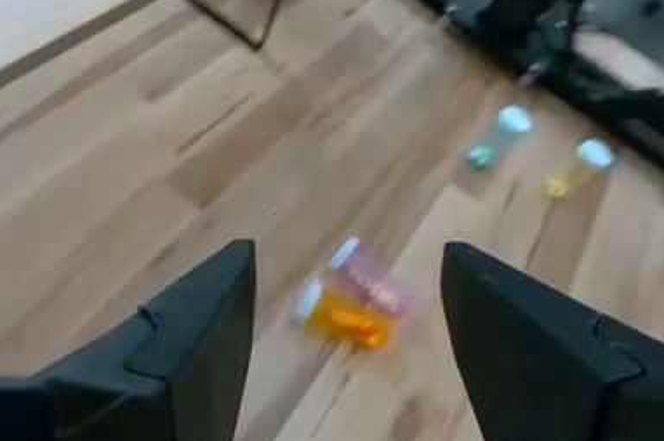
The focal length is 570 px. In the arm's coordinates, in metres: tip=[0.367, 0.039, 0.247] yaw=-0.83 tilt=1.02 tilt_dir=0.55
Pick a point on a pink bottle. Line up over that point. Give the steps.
Pink bottle: pixel (369, 290)
Going straight down, the gripper lands: below the image
Offset right in the image ≈ 0.114 m
Offset up in the image ≈ 0.126 m
Image right, in the arm's axes = (cos(yaw), sin(yaw)) = (cos(-0.83), sin(-0.83)) = (0.675, -0.738)
Image up, in the arm's axes = (-sin(yaw), cos(yaw)) = (0.738, 0.675)
Move = offset right × image right + offset up × image up = 0.114 × (0.675, -0.738) + 0.126 × (0.738, 0.675) = (0.170, 0.001) m
Target = tip + move = (0.367, 0.039) + (0.170, 0.001) = (0.537, 0.040) m
Length of the move = √(0.170² + 0.001²) = 0.170 m
Lined up already (within 0.02 m)? 0.170 ≥ 0.02, so no
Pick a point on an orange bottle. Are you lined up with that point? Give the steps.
Orange bottle: pixel (348, 322)
Going straight down, the gripper lands: below the image
Offset right in the image ≈ 0.094 m
Offset up in the image ≈ 0.097 m
Image right, in the arm's axes = (cos(yaw), sin(yaw)) = (cos(-0.83), sin(-0.83)) = (0.675, -0.738)
Image up, in the arm's axes = (-sin(yaw), cos(yaw)) = (0.738, 0.675)
Move = offset right × image right + offset up × image up = 0.094 × (0.675, -0.738) + 0.097 × (0.738, 0.675) = (0.135, -0.004) m
Target = tip + move = (0.367, 0.039) + (0.135, -0.004) = (0.502, 0.035) m
Length of the move = √(0.135² + (-0.004)²) = 0.135 m
Lined up (within 0.02 m)? 0.135 ≥ 0.02, so no
